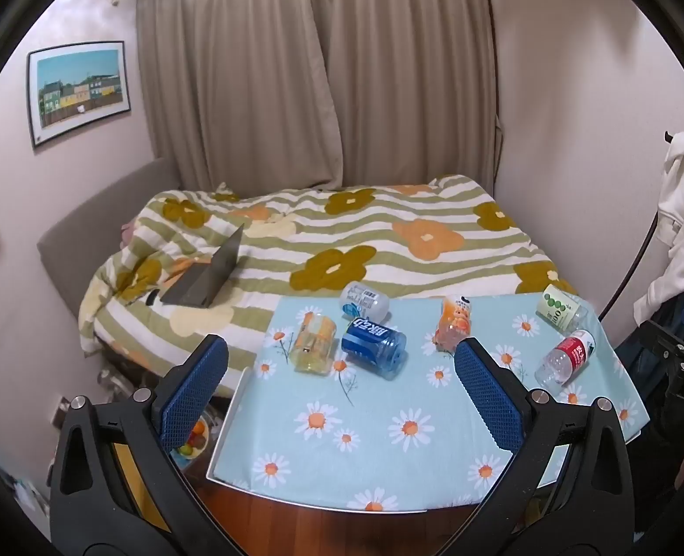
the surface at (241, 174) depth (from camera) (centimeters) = 160.5
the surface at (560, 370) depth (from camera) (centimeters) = 31.1
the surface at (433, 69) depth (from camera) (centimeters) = 114.6
